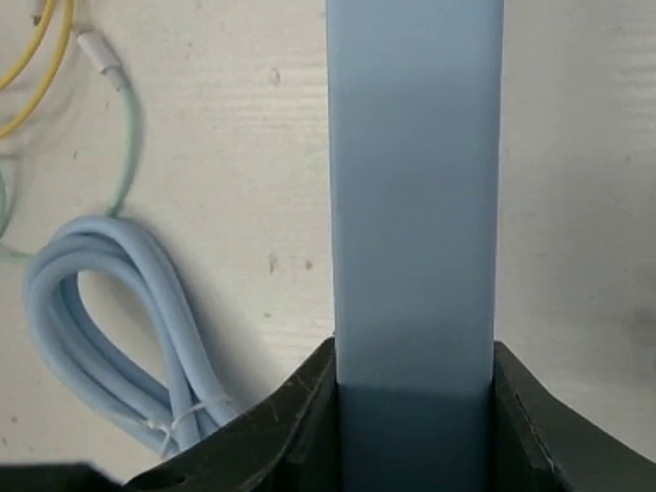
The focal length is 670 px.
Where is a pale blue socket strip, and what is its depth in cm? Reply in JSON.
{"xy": [414, 111], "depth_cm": 10.0}
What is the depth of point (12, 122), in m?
0.26
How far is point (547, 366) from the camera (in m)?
0.21
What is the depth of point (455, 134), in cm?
10.1
